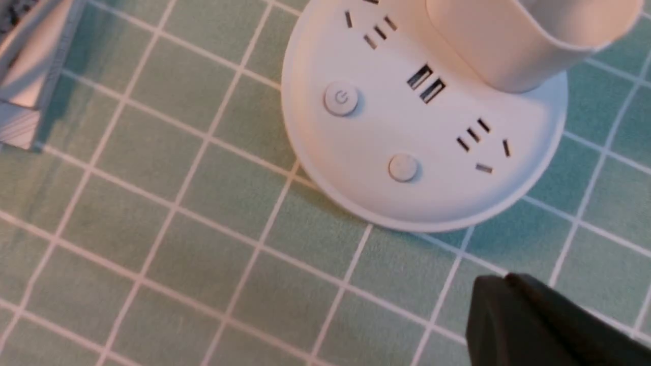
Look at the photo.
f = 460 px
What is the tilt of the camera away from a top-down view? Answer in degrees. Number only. 4
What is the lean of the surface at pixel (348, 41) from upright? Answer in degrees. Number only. 88
